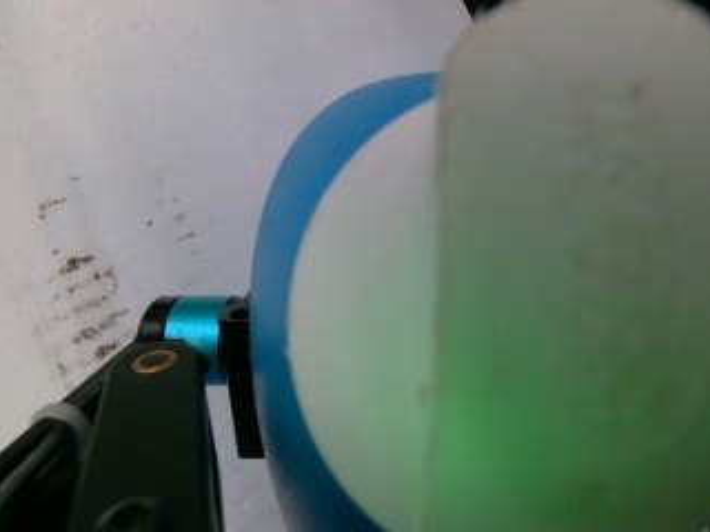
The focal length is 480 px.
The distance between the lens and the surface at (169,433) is 0.064 m.
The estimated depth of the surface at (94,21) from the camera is 0.267 m.
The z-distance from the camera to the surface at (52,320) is 0.242 m.
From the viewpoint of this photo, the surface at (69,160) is 0.255 m away.
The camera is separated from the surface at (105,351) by 0.239 m.
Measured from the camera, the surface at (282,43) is 0.261 m away.
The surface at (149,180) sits 0.252 m from the camera.
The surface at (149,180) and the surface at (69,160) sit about 0.042 m from each other.
